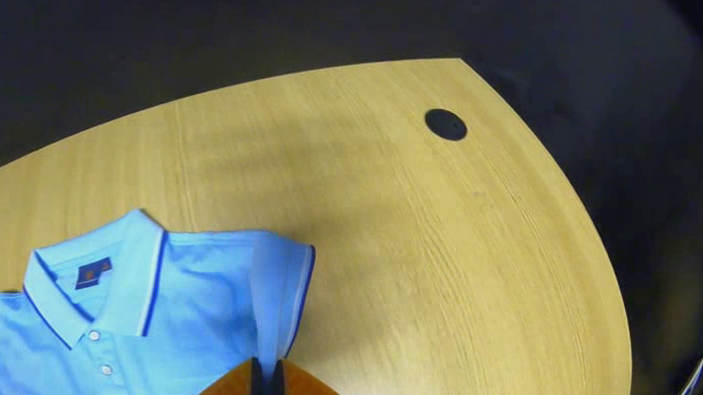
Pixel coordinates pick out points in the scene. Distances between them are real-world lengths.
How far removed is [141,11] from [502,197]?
43.1 centimetres

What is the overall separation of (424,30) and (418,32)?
0.033 feet

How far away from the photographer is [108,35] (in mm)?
221

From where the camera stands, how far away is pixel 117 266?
0.21 meters

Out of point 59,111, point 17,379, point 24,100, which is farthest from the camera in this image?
point 59,111

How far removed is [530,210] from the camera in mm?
334

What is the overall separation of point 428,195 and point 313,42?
0.825 feet

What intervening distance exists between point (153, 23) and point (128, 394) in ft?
1.31

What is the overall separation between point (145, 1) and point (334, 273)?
1.121 ft

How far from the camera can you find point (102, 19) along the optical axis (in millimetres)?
198

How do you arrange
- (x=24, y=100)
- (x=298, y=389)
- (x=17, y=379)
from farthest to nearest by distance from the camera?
(x=24, y=100), (x=17, y=379), (x=298, y=389)

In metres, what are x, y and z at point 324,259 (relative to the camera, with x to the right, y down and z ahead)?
(-0.022, 0.059, 0.269)

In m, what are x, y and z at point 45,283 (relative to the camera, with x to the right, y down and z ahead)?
(-0.282, 0.089, 0.190)

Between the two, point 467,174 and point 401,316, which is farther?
point 467,174

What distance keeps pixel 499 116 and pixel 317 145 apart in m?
0.27

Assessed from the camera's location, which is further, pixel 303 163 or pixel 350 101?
pixel 350 101

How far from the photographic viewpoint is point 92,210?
25.2 centimetres

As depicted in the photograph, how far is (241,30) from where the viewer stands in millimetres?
305

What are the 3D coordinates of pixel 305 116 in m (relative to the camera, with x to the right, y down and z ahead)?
(-0.048, -0.105, 0.356)

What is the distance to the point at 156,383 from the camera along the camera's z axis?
17.8 cm

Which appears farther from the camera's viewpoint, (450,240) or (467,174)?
(467,174)

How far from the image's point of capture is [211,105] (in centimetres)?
35.1

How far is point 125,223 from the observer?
0.795 ft
